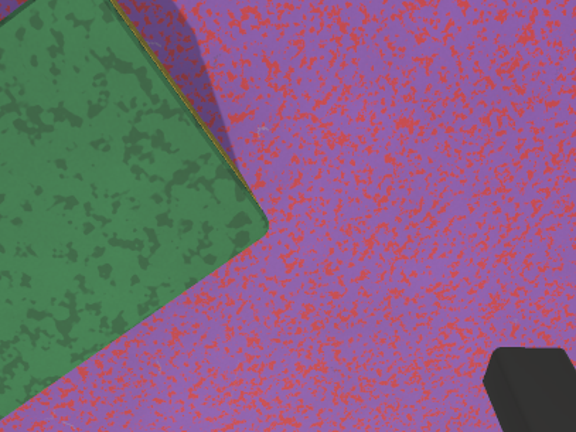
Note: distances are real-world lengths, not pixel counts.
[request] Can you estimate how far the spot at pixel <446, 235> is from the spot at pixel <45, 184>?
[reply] It's about 12.9 cm.
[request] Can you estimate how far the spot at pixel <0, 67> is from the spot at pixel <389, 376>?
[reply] It's about 16.2 cm.
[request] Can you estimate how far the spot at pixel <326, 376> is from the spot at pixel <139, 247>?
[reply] It's about 9.9 cm.
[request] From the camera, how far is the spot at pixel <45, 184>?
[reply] 14.4 cm, roughly.
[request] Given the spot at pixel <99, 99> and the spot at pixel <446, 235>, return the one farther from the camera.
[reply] The spot at pixel <446, 235> sits farther back.
